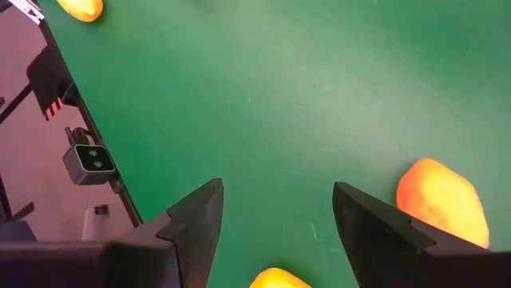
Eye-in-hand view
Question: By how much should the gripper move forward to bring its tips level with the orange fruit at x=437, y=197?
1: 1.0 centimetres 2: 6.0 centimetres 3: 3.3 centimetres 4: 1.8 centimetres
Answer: 2

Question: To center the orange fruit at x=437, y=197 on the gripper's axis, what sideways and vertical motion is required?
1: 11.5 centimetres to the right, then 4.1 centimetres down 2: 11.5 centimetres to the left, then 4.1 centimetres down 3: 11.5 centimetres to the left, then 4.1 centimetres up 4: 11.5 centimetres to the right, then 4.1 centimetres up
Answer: 1

